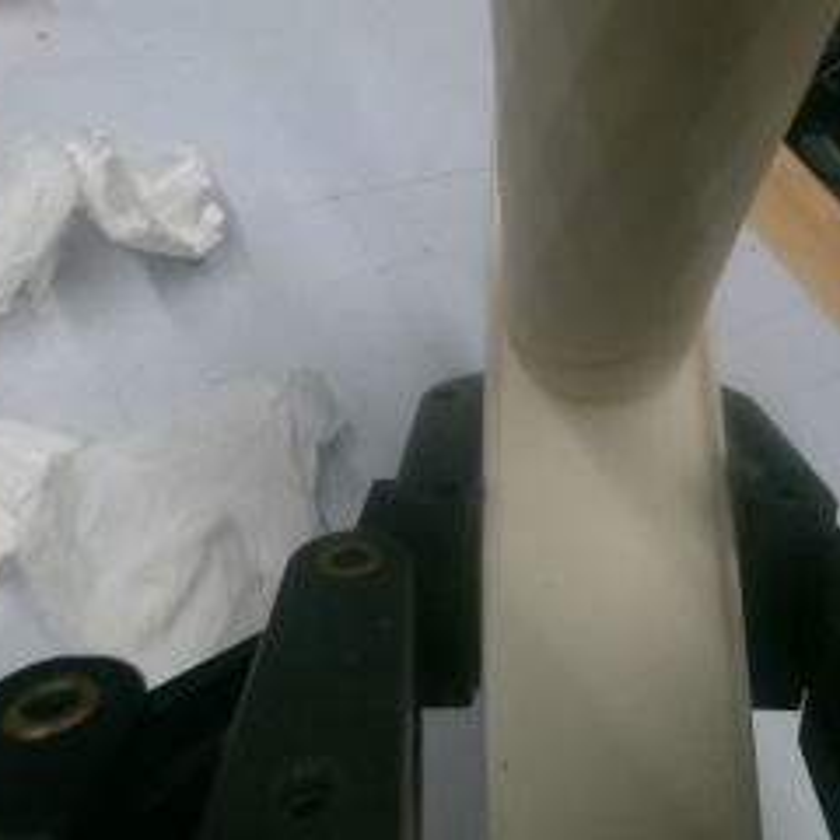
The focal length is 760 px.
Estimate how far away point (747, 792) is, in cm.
7.2
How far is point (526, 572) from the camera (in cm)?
8.3
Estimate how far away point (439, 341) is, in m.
0.213
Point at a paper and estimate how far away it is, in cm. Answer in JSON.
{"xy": [152, 208], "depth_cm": 18.2}
